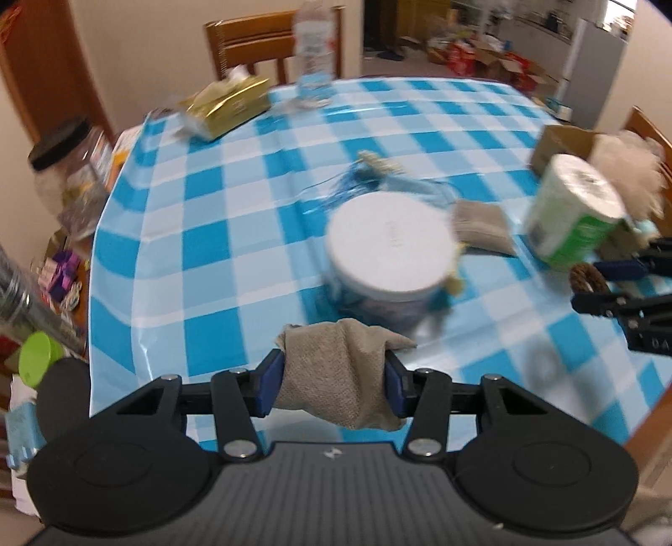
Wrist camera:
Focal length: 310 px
Does point x=304, y=397 or point x=229, y=405 sit farther from the camera? Reply in plain English.
Probably point x=304, y=397.
Does point x=450, y=351 or point x=242, y=224 sit farther from the camera? Reply in plain English.
Probably point x=242, y=224.
Does point x=296, y=113 or point x=591, y=286 sit farther from the camera? Reply in plain English.
Probably point x=296, y=113.
How far into the scene is point x=383, y=376, counting from the camera? I need it in centimetres. Reply in plain English.
That's 12.1 cm.
Could you tell me how far apart point x=450, y=351 and point x=304, y=397 really are? I need it in centimetres. Reply in plain English.
approx 17.2 cm
